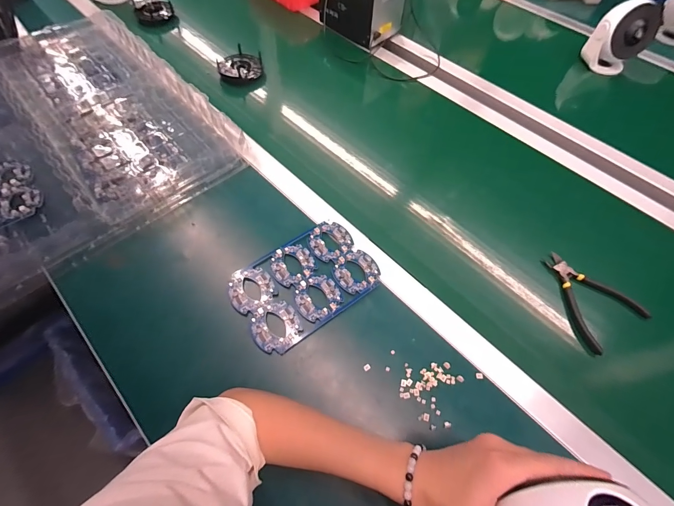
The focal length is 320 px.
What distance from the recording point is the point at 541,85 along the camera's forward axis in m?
1.424

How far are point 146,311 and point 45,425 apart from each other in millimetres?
1017

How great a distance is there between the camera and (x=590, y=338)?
0.450 metres

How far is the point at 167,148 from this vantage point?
584mm

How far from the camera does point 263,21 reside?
3.408ft

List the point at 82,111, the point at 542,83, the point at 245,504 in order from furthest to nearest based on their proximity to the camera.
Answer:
the point at 542,83
the point at 82,111
the point at 245,504

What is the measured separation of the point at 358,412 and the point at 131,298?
1.240 feet

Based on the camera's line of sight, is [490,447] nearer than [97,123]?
Yes

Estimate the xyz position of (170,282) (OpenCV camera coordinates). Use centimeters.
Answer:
(-26.4, 4.7, 51.1)

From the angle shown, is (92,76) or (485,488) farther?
(92,76)

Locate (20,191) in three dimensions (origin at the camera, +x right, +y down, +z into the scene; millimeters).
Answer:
(-493, -95, 503)

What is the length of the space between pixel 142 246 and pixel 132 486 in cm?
38.5

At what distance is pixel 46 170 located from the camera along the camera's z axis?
1.674ft

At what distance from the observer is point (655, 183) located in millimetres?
626

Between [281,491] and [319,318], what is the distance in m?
0.195

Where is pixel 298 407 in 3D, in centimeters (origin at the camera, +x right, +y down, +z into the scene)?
(-4.7, 19.0, 39.8)

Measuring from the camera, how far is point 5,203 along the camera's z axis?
19.38 inches

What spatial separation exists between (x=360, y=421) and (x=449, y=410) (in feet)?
0.363

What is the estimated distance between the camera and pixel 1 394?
3.306 ft

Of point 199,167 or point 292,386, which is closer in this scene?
point 292,386

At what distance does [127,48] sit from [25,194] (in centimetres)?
43.9

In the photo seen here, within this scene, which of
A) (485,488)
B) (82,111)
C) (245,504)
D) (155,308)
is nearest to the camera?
(485,488)

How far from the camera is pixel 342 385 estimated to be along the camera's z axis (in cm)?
41.8
